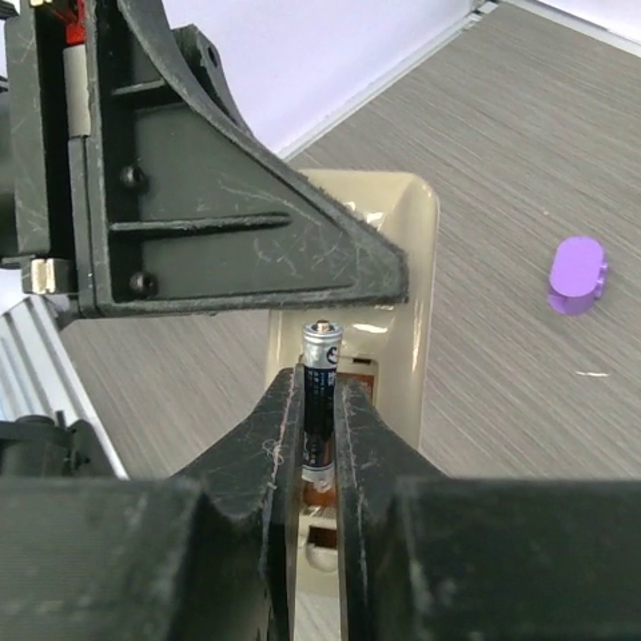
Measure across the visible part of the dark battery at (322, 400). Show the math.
Actual size ≈ 4.2 cm
Endpoints: (322, 321), (322, 490)
Size in pixels = 490 - 321 = 169 px
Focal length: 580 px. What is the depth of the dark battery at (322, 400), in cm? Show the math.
Depth = focal length × actual size / size in pixels = 580 × 4.2 / 169 = 14.4 cm
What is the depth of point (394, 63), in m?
0.782
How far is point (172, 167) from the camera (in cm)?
16.4
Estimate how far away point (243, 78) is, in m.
0.684
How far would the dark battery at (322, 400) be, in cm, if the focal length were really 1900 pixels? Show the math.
Depth = focal length × actual size / size in pixels = 1900 × 4.2 / 169 = 47.2 cm
